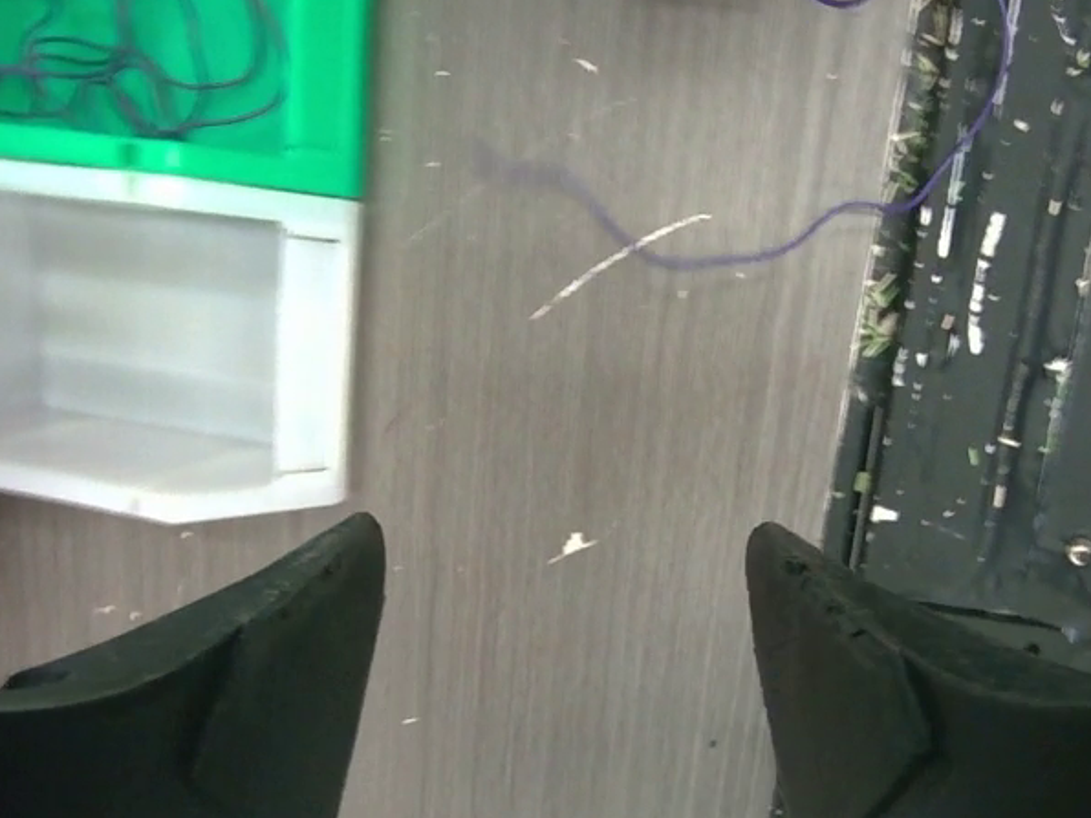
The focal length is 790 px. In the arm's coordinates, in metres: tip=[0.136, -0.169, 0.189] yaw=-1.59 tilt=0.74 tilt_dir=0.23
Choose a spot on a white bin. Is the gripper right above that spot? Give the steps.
White bin: at (97, 315)
Where the gripper would land: (665, 410)
Offset right in the picture: about -0.260 m
Offset up in the picture: about 0.039 m
Picture right, in the arm's axes = (cos(yaw), sin(yaw)) = (cos(-1.59), sin(-1.59)) = (-0.019, -1.000)
Picture up, in the arm's axes = (-sin(yaw), cos(yaw)) = (1.000, -0.019)
Move = offset right * picture right + offset up * picture up = -0.260 * (-0.019, -1.000) + 0.039 * (1.000, -0.019) = (0.044, 0.259) m
New position = tip + move = (0.136, -0.169) + (0.044, 0.259) = (0.180, 0.090) m
Distance to move = sqrt(0.044^2 + 0.259^2) = 0.263 m
Lined up (within 0.02 m)? 0.263 >= 0.02, so no
